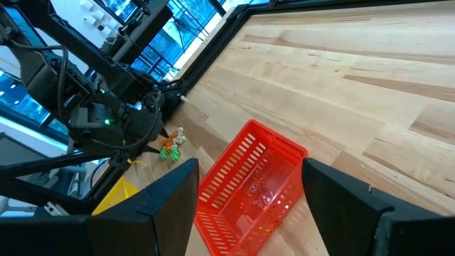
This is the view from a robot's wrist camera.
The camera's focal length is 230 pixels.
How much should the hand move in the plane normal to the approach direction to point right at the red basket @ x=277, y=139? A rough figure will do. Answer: right: 5 cm, then down: 6 cm
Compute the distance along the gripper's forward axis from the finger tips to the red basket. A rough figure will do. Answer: about 17 cm
